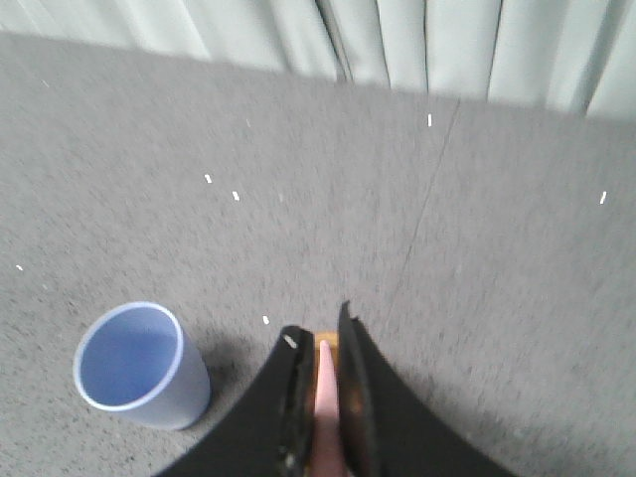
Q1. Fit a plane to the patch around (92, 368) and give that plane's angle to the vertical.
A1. Approximately 11 degrees

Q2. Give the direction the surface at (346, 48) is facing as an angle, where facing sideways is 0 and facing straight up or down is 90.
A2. Approximately 10 degrees

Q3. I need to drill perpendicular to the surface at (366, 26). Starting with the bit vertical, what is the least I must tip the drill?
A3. Approximately 89 degrees

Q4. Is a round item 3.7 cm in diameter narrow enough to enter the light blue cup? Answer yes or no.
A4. Yes

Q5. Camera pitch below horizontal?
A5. Approximately 55 degrees

